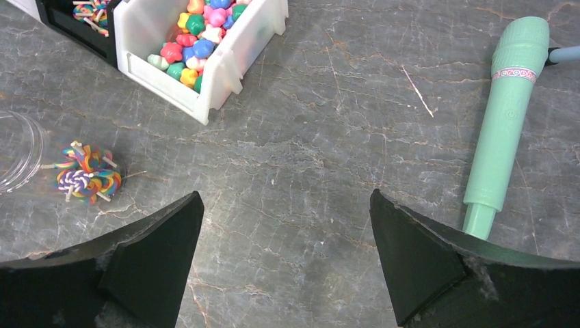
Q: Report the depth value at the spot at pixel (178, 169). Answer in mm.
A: roughly 323 millimeters
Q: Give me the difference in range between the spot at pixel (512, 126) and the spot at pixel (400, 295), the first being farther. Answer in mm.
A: roughly 167 millimeters
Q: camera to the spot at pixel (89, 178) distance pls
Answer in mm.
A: roughly 283 millimeters
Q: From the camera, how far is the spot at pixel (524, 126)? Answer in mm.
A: roughly 311 millimeters
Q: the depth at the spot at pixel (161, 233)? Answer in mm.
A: roughly 101 millimeters
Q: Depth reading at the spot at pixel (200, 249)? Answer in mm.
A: roughly 302 millimeters
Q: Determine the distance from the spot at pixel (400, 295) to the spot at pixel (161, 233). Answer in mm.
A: roughly 89 millimeters
